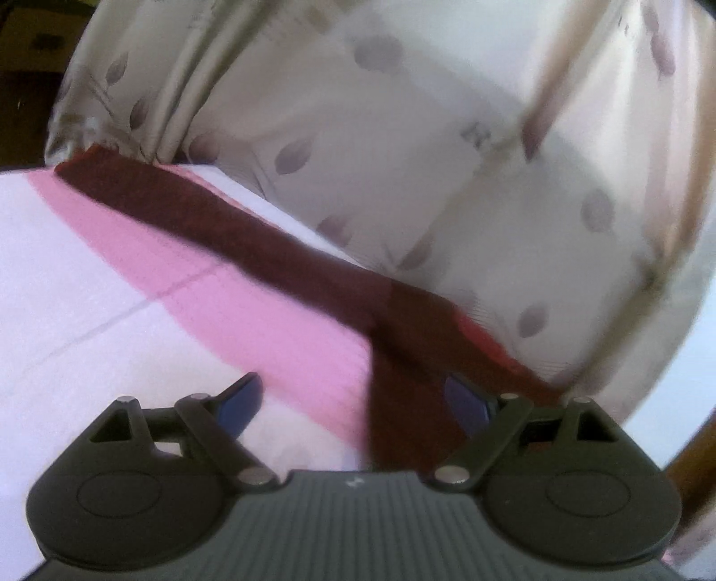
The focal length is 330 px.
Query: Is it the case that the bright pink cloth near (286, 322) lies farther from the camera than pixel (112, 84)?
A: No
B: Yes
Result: A
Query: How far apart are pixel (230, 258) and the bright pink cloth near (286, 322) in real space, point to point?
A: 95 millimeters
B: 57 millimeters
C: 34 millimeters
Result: A
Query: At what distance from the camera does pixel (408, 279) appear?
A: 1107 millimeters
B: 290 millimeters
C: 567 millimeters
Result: C
